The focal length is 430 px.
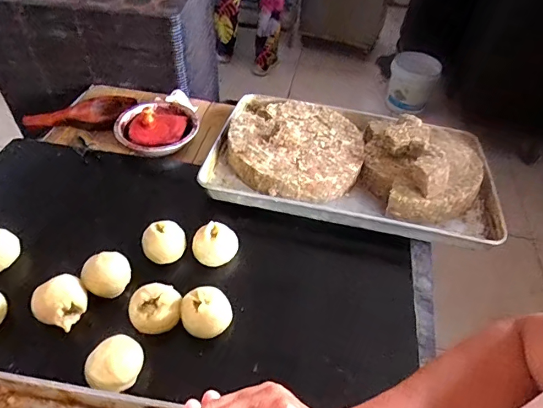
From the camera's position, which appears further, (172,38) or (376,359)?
(172,38)

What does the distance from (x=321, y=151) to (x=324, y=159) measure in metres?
0.03

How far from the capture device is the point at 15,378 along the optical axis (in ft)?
1.91

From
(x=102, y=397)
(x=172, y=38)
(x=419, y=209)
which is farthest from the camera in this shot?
(x=172, y=38)

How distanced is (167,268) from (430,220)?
1.734ft

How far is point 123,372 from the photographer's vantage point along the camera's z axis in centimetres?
60.1

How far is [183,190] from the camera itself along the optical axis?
92.0cm

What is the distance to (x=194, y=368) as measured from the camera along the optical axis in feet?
2.14

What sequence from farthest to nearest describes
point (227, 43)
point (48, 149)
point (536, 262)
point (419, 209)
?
1. point (227, 43)
2. point (536, 262)
3. point (48, 149)
4. point (419, 209)

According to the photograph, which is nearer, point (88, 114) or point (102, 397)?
point (102, 397)

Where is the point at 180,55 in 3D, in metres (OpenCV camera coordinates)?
(-0.243, -0.398, 1.146)

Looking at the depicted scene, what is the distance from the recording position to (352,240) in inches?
34.15

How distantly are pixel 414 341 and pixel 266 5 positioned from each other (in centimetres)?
215.6

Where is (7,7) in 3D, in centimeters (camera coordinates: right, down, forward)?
(-66.5, -49.4, 107.9)

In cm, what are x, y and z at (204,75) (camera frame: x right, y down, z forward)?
(-22.6, -43.5, 144.5)

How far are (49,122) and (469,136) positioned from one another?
3.412 feet

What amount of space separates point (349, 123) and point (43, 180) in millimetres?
710

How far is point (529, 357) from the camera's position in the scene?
0.34 meters

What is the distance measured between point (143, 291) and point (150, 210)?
10.12 inches

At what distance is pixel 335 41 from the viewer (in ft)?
8.97

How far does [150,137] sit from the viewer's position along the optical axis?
38.60 inches

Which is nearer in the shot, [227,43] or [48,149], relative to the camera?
[48,149]

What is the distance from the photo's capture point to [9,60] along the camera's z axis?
119.9 centimetres
